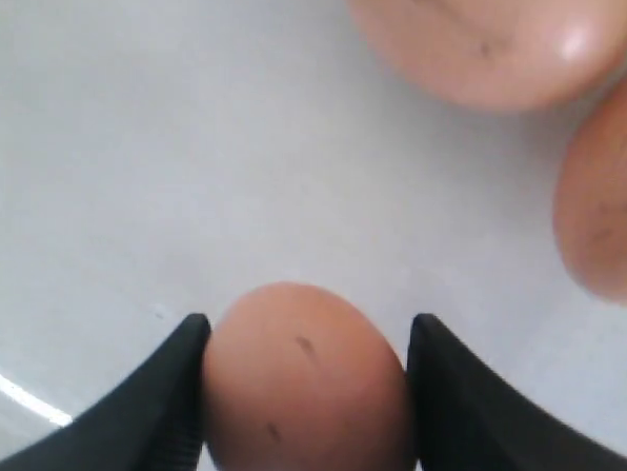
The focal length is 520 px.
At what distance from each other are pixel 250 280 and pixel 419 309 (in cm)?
5.2

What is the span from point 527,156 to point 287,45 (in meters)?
0.067

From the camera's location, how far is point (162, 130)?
14.8cm

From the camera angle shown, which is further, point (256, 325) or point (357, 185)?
point (357, 185)

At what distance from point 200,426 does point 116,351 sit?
0.095m

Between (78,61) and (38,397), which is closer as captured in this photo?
(78,61)

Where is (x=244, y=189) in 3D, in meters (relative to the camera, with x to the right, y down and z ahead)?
(-0.020, -0.014, 0.151)

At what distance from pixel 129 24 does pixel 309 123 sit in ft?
0.177

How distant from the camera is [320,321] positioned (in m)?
0.092

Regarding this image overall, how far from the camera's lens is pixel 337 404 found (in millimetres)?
85

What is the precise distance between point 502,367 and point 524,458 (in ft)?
0.309

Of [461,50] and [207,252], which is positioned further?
[207,252]

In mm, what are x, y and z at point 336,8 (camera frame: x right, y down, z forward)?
(6, -56, 126)

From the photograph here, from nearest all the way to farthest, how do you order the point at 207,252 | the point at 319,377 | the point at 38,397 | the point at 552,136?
1. the point at 319,377
2. the point at 552,136
3. the point at 207,252
4. the point at 38,397

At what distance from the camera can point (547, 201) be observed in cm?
13.6

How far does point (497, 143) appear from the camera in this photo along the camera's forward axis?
0.434 ft

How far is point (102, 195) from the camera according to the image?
0.161 m

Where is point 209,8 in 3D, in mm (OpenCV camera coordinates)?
(-26, -58, 131)

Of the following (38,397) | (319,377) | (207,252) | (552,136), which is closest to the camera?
(319,377)

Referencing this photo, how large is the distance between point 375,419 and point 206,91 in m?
0.096

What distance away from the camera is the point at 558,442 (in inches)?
2.84

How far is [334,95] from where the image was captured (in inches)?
5.31

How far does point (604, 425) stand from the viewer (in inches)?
6.27
